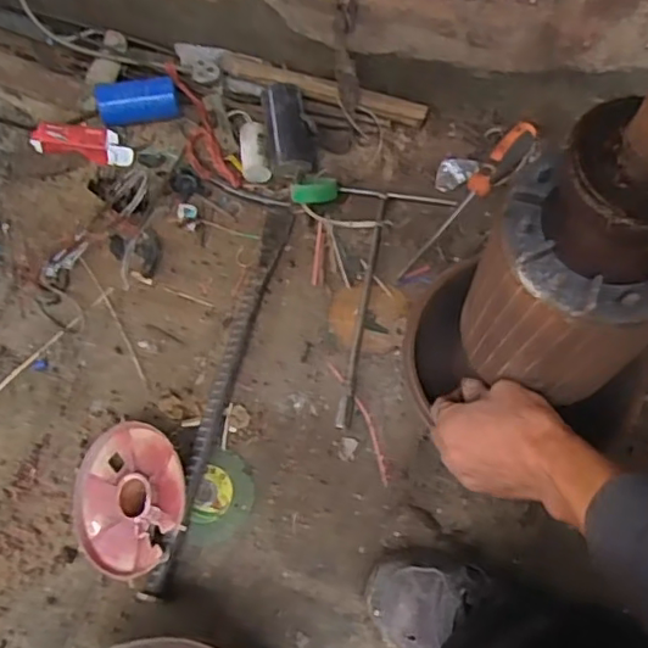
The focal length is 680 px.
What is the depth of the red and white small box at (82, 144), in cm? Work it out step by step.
Edges: (31, 133), (134, 153)
Actual span ≈ 13.3 cm
Span in the image = √((134 - 31)² + (153 - 133)²) = 105 px
Depth = focal length · actual span / span in the image = 680 · 13.3 / 105 = 86.1 cm
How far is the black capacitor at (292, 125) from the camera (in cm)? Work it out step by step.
Edges: (282, 83), (293, 179)
Actual span ≈ 11.7 cm
Span in the image = √((293 - 282)² + (179 - 83)²) = 97 px
Depth = focal length · actual span / span in the image = 680 · 11.7 / 97 = 82.0 cm
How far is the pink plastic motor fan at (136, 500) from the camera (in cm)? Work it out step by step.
Edges: (129, 420), (129, 580)
Actual span ≈ 15.6 cm
Span in the image = 580 - 420 = 160 px
Depth = focal length · actual span / span in the image = 680 · 15.6 / 160 = 66.3 cm
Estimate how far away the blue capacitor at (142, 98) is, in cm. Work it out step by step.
Edges: (96, 106), (178, 96)
Actual span ≈ 10.6 cm
Span in the image = √((178 - 96)² + (106 - 96)²) = 83 px
Depth = focal length · actual span / span in the image = 680 · 10.6 / 83 = 86.8 cm
